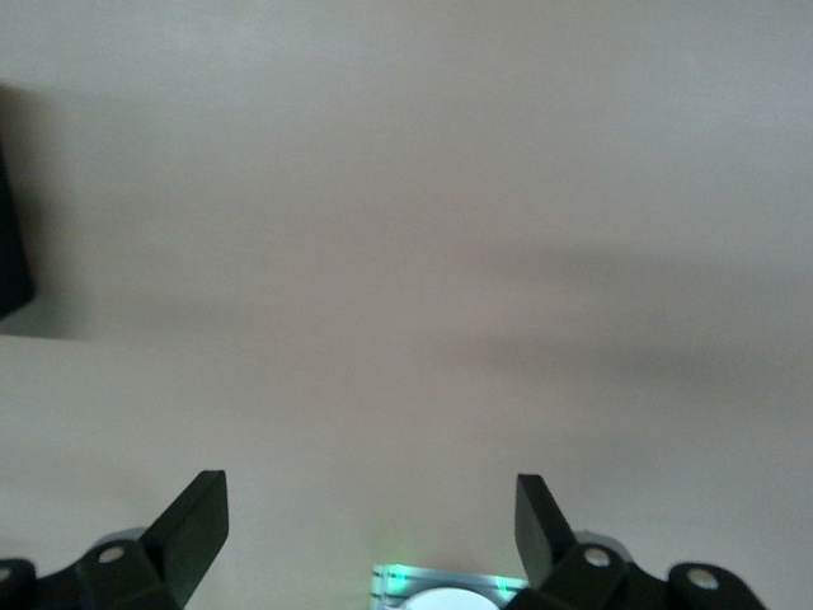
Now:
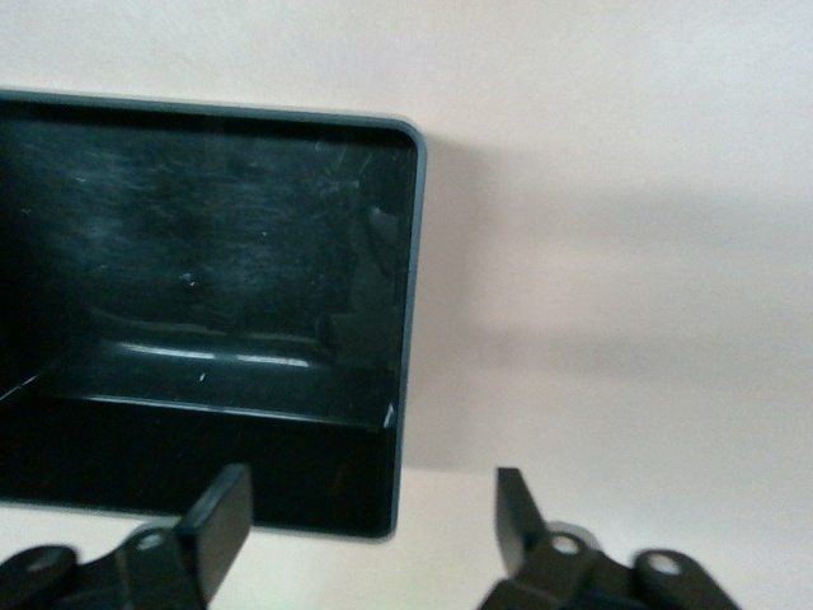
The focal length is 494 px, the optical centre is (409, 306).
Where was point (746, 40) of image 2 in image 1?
out of view
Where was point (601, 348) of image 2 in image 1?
[721, 301]
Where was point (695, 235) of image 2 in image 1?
[791, 221]
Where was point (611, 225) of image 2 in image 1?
[735, 214]
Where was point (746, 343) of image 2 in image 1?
out of view
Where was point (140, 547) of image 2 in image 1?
on the gripper
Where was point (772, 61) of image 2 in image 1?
out of view
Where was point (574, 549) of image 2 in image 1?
on the gripper
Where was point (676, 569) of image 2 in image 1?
on the gripper
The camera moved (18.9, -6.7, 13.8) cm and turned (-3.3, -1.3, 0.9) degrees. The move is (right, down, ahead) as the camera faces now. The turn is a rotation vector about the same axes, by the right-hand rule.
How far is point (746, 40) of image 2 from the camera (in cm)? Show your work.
Same point in image 1: out of view, so can't triangulate
Estimated depth ≈ 26.5 cm
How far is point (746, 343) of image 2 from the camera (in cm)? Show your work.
Same point in image 1: out of view, so can't triangulate
Estimated depth ≈ 33.6 cm
